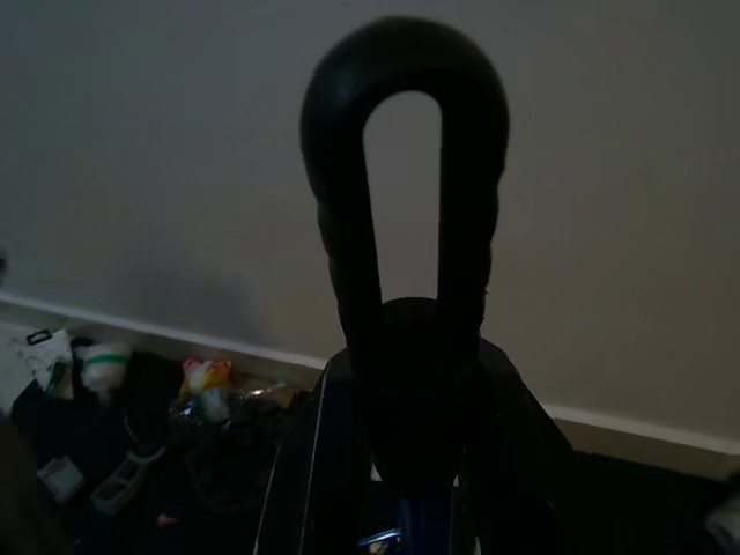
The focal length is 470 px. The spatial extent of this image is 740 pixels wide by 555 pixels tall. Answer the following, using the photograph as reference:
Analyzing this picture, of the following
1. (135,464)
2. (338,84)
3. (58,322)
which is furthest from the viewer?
(58,322)

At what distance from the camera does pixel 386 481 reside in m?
0.096

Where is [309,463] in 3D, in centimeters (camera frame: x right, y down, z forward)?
(-0.8, 2.7, 6.6)

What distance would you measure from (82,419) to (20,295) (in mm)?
319

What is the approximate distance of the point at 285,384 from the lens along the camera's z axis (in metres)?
0.871

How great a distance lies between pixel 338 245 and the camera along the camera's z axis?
65 millimetres

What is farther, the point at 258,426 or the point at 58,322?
the point at 58,322

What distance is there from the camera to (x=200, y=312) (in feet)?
2.655

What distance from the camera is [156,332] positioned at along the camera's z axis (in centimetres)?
89.6

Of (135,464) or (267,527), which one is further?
(135,464)

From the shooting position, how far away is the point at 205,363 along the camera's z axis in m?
0.881

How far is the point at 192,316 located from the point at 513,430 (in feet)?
2.722

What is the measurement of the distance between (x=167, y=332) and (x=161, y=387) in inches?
4.36

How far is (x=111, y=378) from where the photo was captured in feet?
2.903

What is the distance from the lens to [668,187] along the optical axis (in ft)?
1.296

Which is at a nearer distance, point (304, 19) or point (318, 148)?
point (318, 148)

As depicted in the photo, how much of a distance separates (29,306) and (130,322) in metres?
0.264

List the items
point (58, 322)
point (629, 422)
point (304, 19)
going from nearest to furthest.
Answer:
1. point (304, 19)
2. point (629, 422)
3. point (58, 322)

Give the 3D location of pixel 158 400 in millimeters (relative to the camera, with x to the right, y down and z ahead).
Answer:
(-393, 245, 880)

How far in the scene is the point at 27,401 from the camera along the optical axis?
92.1 centimetres

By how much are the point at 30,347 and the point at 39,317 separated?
6.5cm

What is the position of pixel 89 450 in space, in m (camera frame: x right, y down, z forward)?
(-0.499, 0.322, 0.836)

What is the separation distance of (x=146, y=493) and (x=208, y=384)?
197 mm
